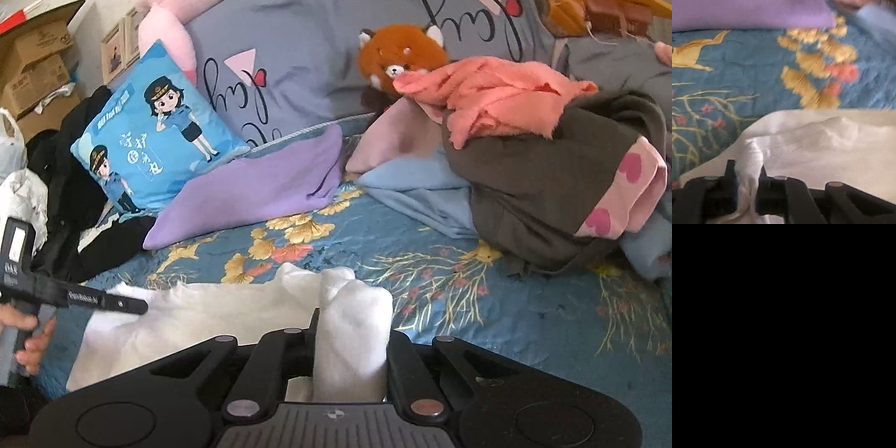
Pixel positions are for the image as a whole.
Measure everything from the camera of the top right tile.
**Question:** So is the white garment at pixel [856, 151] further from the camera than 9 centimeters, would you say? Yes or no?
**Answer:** yes

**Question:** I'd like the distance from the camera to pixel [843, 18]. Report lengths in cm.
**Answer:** 39.4 centimeters

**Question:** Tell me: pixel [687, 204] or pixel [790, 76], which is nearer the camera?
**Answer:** pixel [687, 204]

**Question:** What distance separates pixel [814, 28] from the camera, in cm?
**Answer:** 33.1 centimeters

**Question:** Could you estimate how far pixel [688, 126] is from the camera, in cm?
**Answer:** 20.2 centimeters

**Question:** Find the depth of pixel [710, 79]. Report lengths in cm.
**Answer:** 23.7 centimeters

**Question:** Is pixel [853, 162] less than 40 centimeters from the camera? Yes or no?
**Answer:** yes

